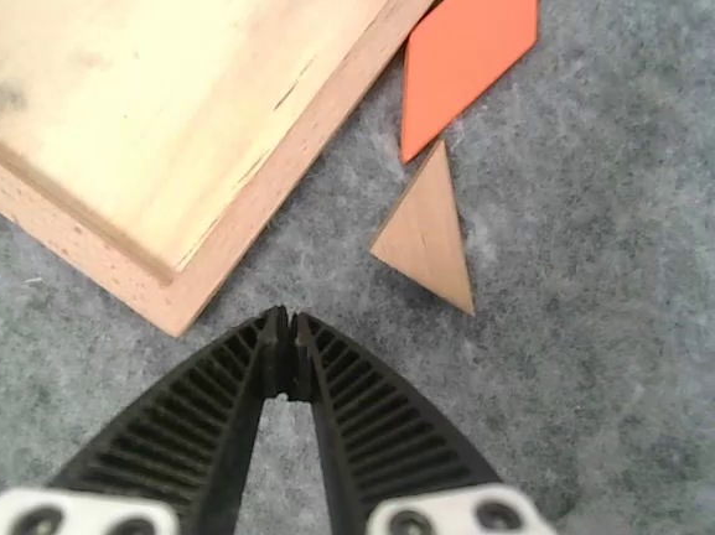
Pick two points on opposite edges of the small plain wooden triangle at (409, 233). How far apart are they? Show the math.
Actual size ≈ 2.3 cm
Opposite edges: (374, 240), (459, 225)
Apparent size = √((459 − 374)² + (240 − 225)²) = 86 px
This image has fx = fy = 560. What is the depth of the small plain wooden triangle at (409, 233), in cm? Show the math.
Distance = focal length × actual size / apparent size = 560 × 2.3 / 86 = 15.0 cm
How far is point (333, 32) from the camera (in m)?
0.15
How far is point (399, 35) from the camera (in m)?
0.15
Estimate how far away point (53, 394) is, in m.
0.15
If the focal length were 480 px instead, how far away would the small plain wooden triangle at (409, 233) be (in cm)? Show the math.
Distance = focal length × actual size / apparent size = 480 × 2.3 / 86 = 12.8 cm
